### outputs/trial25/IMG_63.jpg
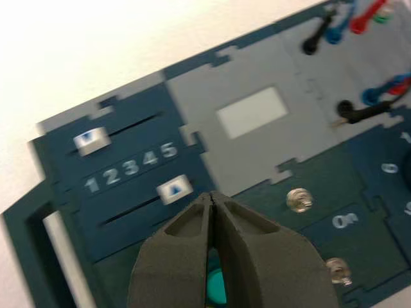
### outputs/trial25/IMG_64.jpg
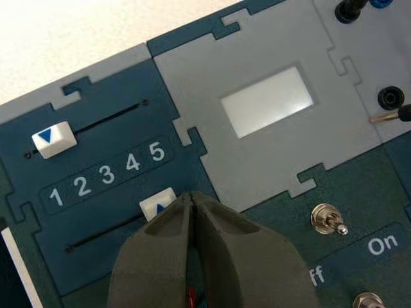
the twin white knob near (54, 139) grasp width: 1.9 cm
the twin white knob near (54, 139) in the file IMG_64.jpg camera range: 13.6 cm
